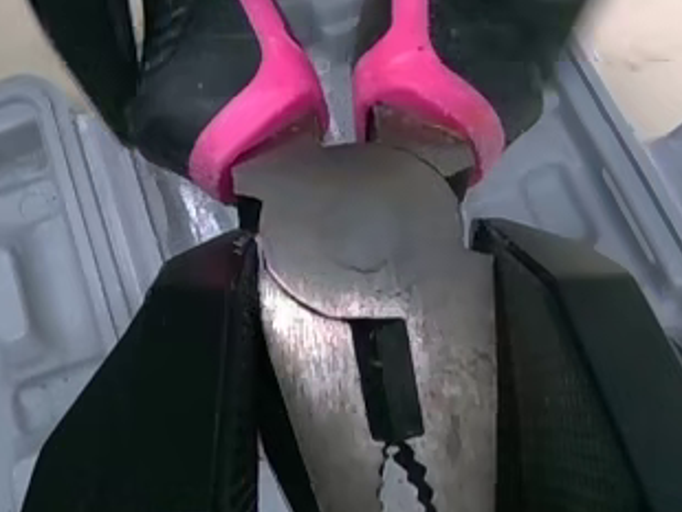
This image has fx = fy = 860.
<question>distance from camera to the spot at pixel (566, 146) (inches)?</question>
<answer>In camera coordinates, the spot at pixel (566, 146) has a depth of 8.9 inches.</answer>
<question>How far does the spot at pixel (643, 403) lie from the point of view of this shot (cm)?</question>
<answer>Looking through the camera, the spot at pixel (643, 403) is about 6.4 centimetres away.</answer>
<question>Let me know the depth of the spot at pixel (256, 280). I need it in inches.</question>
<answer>The range from the camera to the spot at pixel (256, 280) is 3.4 inches.</answer>
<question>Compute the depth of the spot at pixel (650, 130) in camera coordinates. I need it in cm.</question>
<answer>The spot at pixel (650, 130) sits 24.1 centimetres from the camera.</answer>
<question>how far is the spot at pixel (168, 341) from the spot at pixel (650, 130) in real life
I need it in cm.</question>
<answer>A string stretched from the spot at pixel (650, 130) to the spot at pixel (168, 341) would measure 20.1 centimetres.</answer>
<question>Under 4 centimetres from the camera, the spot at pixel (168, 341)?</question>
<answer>no</answer>
